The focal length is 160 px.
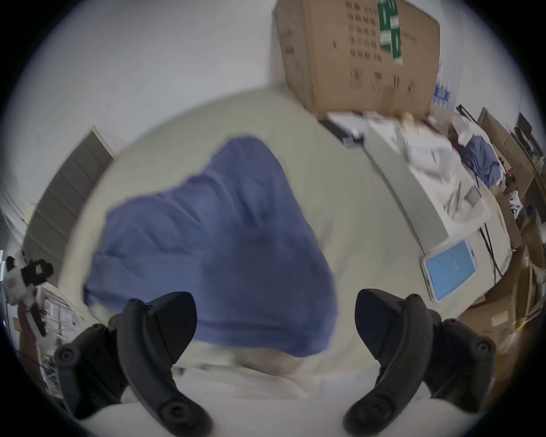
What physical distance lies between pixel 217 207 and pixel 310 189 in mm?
167

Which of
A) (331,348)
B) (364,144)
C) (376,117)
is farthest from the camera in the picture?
(376,117)

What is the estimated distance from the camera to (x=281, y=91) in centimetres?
62.3

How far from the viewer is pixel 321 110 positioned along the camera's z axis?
0.427 m

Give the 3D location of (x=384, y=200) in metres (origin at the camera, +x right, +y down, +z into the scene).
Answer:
(0.201, -0.033, 0.247)

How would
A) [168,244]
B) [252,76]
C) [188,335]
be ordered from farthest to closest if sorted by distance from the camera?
[252,76] → [168,244] → [188,335]

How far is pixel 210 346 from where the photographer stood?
0.559 ft

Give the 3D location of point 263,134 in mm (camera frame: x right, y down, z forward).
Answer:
(-26, -224, 396)

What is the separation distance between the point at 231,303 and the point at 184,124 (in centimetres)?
76.7

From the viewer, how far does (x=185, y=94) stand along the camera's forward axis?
0.732 meters

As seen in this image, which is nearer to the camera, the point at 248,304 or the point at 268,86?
the point at 248,304

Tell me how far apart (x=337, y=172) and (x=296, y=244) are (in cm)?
17.0

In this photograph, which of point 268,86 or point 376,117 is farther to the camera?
point 268,86

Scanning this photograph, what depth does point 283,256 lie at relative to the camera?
0.728 feet

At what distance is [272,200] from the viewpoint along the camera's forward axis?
269mm

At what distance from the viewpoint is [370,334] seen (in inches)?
2.44

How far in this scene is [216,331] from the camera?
17.9 centimetres

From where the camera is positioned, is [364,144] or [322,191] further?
[364,144]

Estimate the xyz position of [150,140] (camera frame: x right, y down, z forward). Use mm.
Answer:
(-633, -404, 618)

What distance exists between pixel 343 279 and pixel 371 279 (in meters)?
0.042

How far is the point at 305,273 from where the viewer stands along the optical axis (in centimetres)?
20.5

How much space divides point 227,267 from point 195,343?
0.432 ft

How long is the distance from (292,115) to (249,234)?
41.8cm
